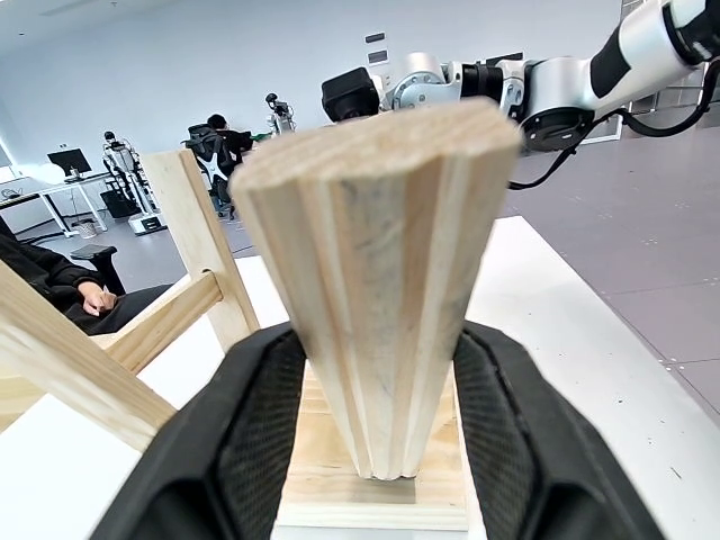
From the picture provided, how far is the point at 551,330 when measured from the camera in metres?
0.37

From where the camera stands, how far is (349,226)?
0.06 meters

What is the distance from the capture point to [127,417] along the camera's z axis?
0.562 ft

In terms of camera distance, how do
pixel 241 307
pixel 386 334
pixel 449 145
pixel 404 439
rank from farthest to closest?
pixel 241 307, pixel 404 439, pixel 386 334, pixel 449 145

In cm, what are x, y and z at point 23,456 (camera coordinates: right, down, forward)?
(-35.5, 16.1, 34.0)

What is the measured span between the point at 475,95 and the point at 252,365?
0.37 metres

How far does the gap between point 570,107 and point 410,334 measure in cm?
36.1

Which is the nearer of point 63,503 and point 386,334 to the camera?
point 386,334

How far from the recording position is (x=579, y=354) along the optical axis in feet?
1.08

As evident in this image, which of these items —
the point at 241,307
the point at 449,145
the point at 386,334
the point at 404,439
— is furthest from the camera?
the point at 241,307

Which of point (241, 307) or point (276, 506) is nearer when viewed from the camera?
point (276, 506)

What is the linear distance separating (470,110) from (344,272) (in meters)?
0.04

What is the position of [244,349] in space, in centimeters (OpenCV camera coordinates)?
(-2.8, 1.1, 7.4)

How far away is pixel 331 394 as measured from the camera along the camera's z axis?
0.11 meters

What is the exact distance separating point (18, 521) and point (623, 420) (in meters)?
0.50

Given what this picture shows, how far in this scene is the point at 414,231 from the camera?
6.2cm

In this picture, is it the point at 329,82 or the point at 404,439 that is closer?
the point at 404,439

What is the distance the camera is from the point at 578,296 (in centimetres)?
41.2

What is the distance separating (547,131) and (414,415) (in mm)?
351

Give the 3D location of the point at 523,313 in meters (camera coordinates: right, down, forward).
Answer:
(0.177, 0.018, 0.399)

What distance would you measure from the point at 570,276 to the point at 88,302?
1.21m

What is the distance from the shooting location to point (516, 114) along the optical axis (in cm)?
34.5

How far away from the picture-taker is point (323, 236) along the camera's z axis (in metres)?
0.06
